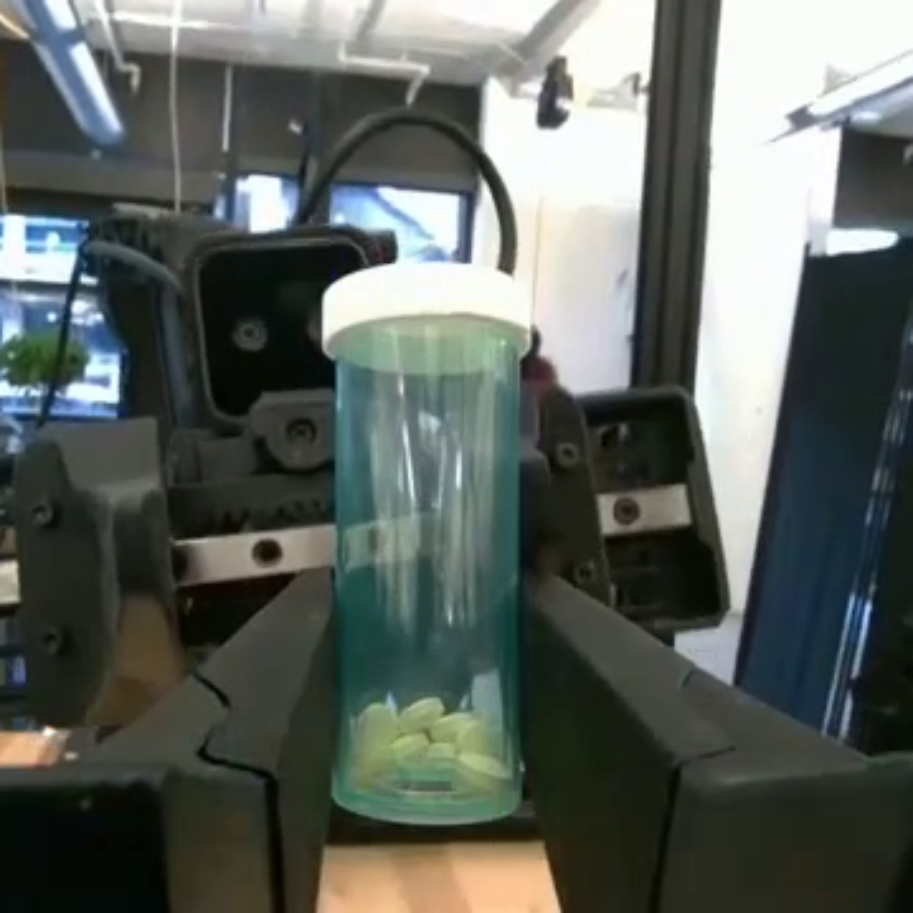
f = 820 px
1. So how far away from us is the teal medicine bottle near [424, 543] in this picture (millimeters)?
Its depth is about 96 mm.
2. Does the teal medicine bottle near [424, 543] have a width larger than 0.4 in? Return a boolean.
True
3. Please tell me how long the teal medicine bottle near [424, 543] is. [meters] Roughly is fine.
0.07 m end to end.
